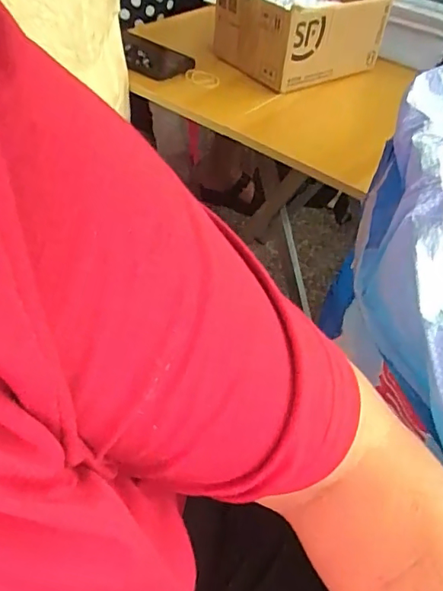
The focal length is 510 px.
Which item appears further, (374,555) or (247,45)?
(247,45)

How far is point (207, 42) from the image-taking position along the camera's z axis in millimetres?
786

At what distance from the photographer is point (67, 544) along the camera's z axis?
12.8 centimetres

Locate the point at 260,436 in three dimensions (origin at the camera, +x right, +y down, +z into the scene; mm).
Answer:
(14, 49, 176)

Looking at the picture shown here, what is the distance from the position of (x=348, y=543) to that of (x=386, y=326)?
149mm

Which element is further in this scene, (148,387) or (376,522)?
(376,522)

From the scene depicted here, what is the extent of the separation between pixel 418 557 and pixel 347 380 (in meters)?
0.072

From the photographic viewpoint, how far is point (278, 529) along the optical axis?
360mm

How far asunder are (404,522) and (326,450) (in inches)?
1.72

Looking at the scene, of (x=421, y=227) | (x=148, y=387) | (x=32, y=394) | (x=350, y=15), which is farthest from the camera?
(x=350, y=15)

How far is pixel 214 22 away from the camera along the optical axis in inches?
29.25

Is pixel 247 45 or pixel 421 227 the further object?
pixel 247 45

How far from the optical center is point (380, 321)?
1.074 feet

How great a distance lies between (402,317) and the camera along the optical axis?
0.988 feet

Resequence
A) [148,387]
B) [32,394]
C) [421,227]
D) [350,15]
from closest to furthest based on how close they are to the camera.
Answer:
[32,394], [148,387], [421,227], [350,15]

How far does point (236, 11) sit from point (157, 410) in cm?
67.6

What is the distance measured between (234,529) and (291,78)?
57.9cm

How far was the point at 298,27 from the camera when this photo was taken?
0.643m

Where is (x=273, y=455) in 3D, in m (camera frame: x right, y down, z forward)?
(0.019, 0.057, 0.181)

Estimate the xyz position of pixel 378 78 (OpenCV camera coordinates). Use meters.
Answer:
(0.245, -0.336, 0.799)

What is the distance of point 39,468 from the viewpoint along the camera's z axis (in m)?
0.121

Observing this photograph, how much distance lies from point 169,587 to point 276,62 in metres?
0.665

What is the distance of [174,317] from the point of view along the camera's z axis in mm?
147
